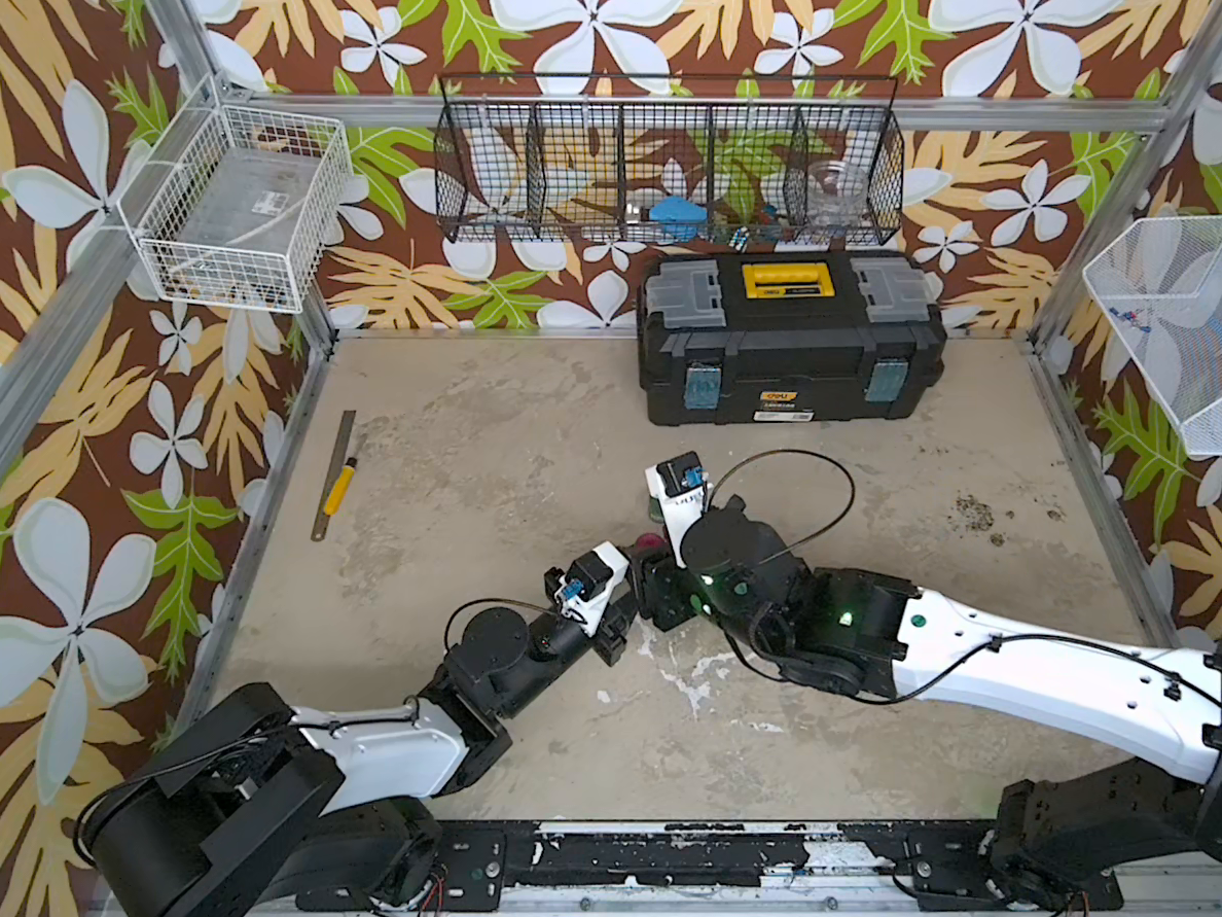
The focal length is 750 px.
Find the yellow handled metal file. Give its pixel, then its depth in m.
(345, 469), 1.056 m
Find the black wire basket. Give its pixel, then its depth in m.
(626, 160), 0.988 m
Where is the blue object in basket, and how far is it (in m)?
(683, 218), 0.959 m
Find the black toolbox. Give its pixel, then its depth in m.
(723, 337), 0.986 m
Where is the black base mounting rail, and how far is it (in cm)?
(947, 866), 76.1 cm
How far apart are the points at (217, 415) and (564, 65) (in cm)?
62.5
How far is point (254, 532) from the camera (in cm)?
106.1
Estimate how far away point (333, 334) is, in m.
1.252
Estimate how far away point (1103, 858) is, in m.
0.587
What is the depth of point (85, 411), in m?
0.736
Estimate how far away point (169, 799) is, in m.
0.442
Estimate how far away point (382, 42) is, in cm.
90.2
